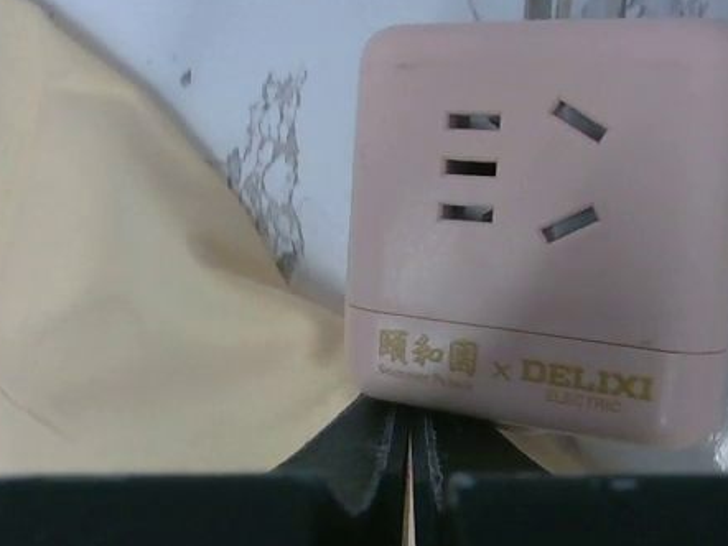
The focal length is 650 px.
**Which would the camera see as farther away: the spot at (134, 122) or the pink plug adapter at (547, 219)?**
the spot at (134, 122)

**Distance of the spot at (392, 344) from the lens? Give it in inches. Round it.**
4 inches

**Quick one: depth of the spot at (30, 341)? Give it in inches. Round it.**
8 inches

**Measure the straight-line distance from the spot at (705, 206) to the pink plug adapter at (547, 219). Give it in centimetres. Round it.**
2 centimetres

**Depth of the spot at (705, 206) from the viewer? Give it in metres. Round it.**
0.08 metres

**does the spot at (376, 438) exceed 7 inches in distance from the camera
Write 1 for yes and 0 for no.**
0

